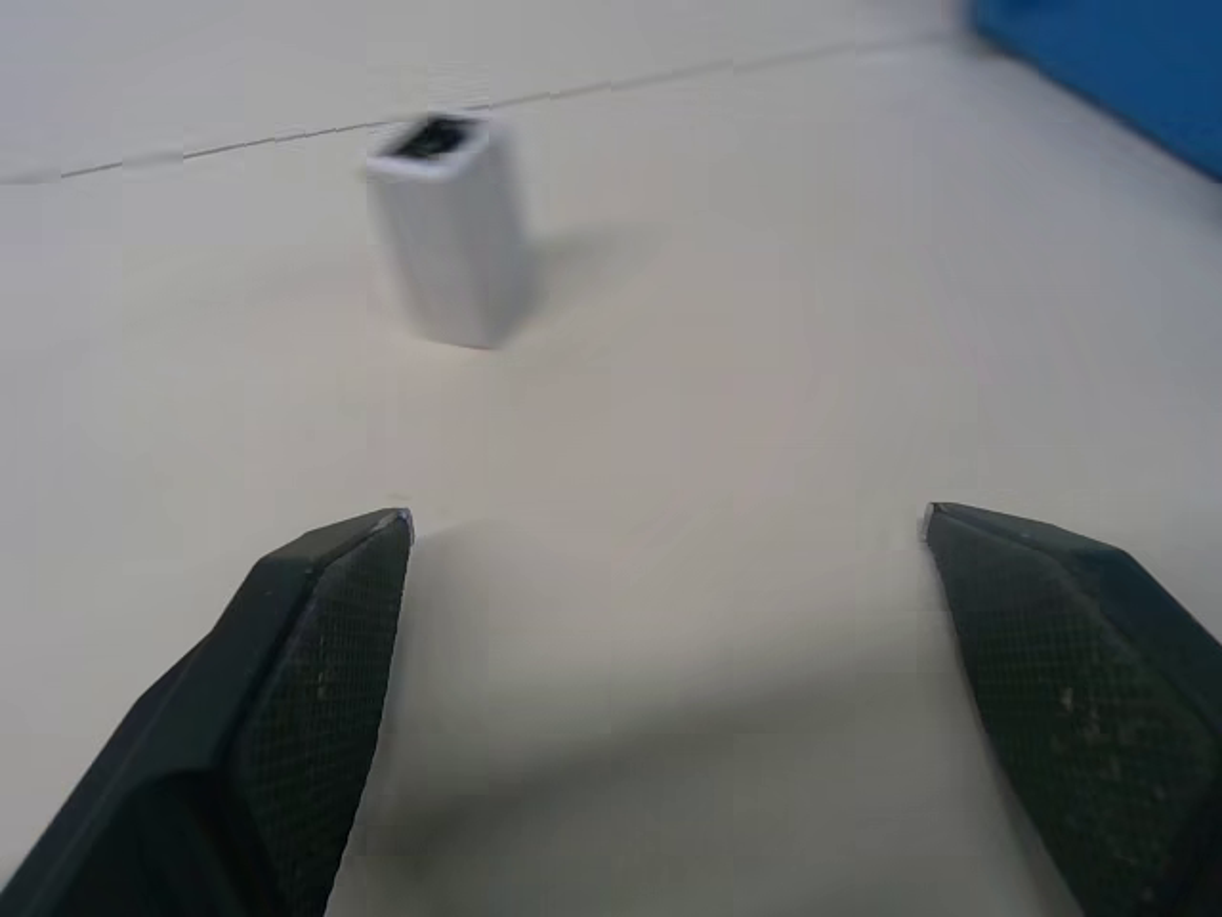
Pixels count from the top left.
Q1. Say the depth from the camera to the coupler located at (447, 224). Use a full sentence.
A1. The estimated depth of the coupler located at (447, 224) from the camera is 11.6cm.

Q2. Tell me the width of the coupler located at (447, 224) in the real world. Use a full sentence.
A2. The estimated width of the coupler located at (447, 224) is 2.4cm.

